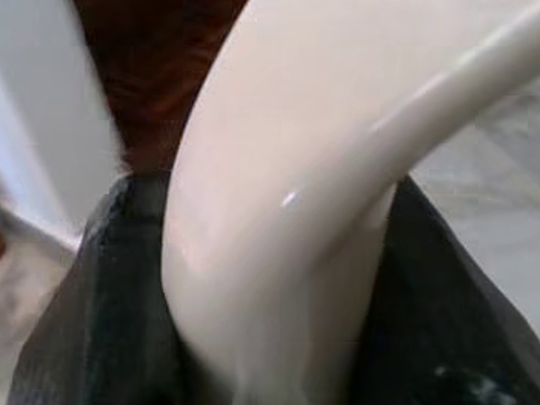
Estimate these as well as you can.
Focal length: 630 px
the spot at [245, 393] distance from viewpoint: 2.5 inches
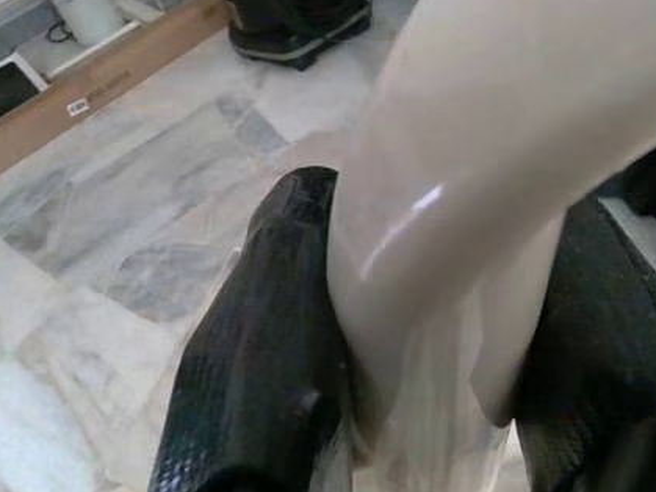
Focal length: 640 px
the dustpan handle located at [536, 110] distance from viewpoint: 2.9 inches
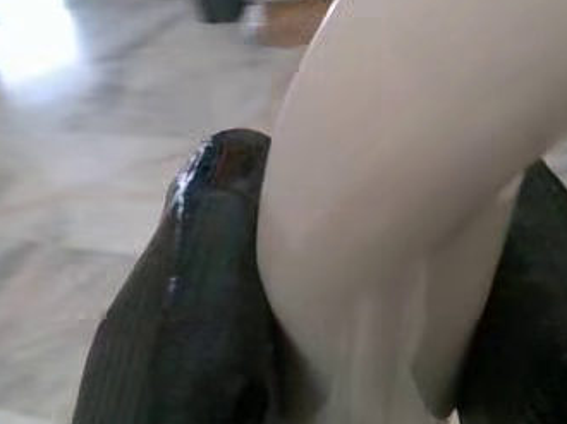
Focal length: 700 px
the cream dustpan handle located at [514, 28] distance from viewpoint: 2.4 inches
